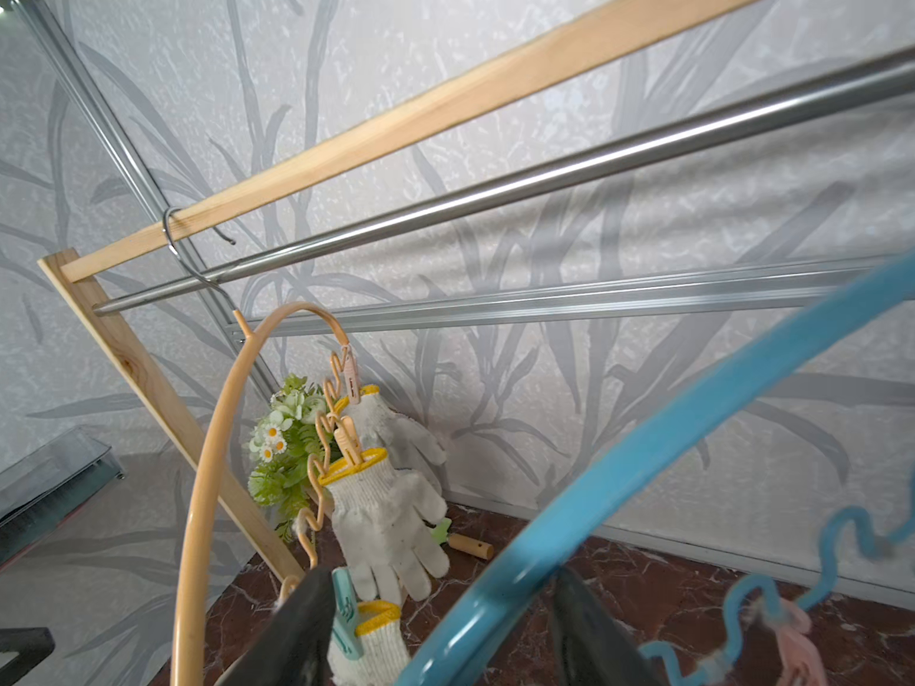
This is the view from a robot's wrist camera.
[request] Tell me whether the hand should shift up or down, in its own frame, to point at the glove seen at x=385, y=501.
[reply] down
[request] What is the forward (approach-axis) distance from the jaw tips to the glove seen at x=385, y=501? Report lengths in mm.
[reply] 223 mm
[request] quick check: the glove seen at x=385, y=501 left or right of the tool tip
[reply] left
